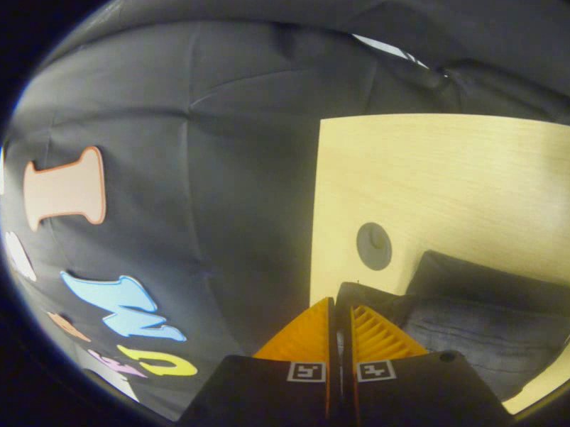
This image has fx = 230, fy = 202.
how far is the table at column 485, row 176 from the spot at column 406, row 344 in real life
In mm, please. 135 mm
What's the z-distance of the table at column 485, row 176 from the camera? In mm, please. 111 mm
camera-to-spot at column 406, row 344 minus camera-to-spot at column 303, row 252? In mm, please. -445 mm
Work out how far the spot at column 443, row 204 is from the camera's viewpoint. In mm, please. 151 mm
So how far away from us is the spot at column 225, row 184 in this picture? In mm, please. 438 mm
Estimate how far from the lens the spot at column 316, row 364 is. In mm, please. 66 mm
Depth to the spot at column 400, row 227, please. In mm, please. 202 mm
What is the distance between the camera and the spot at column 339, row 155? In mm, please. 297 mm
